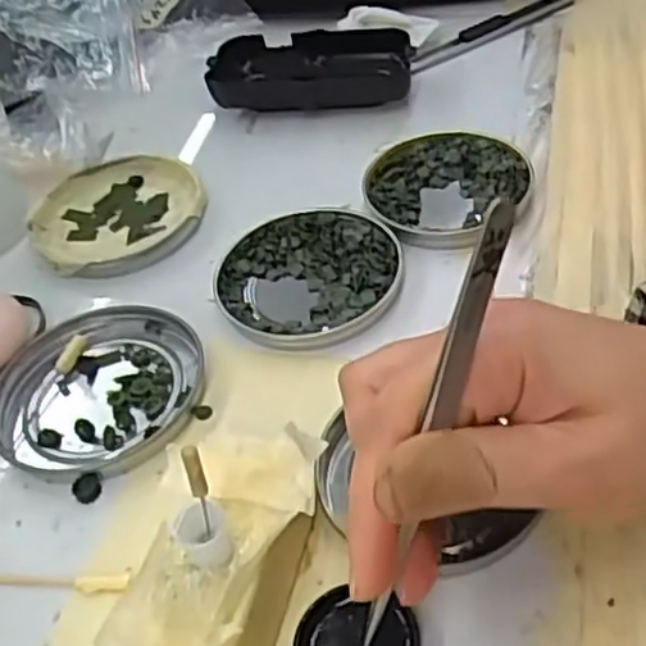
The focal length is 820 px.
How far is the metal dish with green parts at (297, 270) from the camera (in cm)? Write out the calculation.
Opposite edges: (212, 280), (403, 280)
Real span ~ 8.2 cm
Apparent span = 403 - 212 = 191 px
Depth = focal length * real span / apparent span = 820 * 8.2 / 191 = 35.2 cm
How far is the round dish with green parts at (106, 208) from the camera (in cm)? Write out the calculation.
Opposite edges: (31, 245), (204, 188)
Real span ~ 8.8 cm
Apparent span = sqrt((204 - 31)**2 + (245 - 188)**2) = 182 px
Depth = focal length * real span / apparent span = 820 * 8.8 / 182 = 39.6 cm
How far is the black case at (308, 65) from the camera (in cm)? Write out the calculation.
Opposite edges: (204, 74), (411, 66)
Real span ~ 11.6 cm
Apparent span = sqrt((411 - 204)**2 + (74 - 66)**2) = 207 px
Depth = focal length * real span / apparent span = 820 * 11.6 / 207 = 46.0 cm
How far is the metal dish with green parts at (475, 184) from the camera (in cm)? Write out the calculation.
Opposite edges: (362, 186), (532, 186)
Real span ~ 8.1 cm
Apparent span = 532 - 362 = 170 px
Depth = focal length * real span / apparent span = 820 * 8.1 / 170 = 39.1 cm
